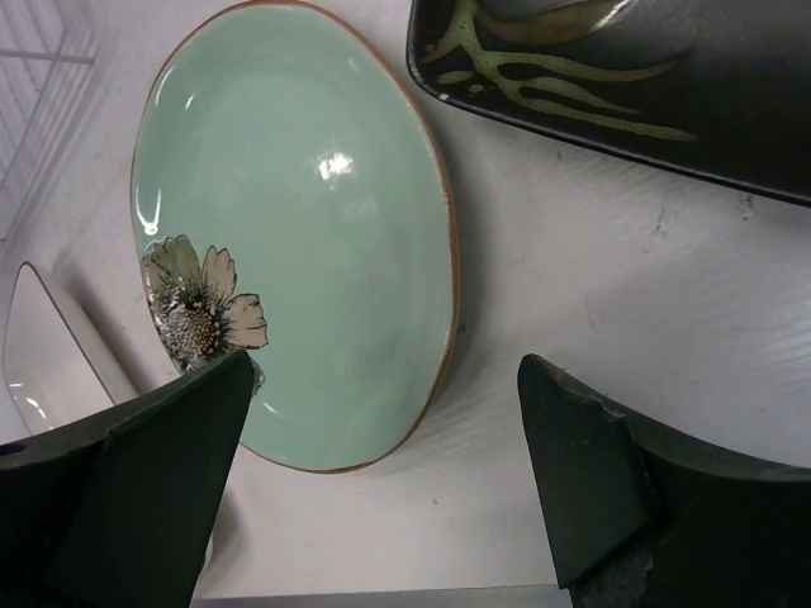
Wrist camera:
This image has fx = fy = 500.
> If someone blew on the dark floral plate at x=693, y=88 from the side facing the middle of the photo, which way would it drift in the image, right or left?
right
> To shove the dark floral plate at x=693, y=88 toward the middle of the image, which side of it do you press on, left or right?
right
